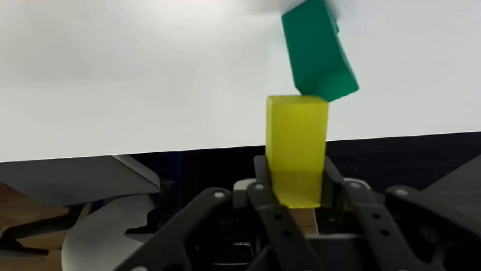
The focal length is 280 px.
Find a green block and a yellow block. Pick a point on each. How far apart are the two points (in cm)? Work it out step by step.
Green block: pixel (311, 49), depth: about 16.2 cm
Yellow block: pixel (299, 143), depth: about 14.4 cm
Offset in the image plane: about 5.6 cm
Depth offset = 16.2 - 14.4 = 1.8 cm
Total distance = sqrt(offset in the image plane^2 + depth offset^2) = sqrt(5.6^2 + 1.8^2) = 5.9 cm
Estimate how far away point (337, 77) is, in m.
0.15
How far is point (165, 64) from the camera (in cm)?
21.9
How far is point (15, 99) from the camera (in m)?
0.24
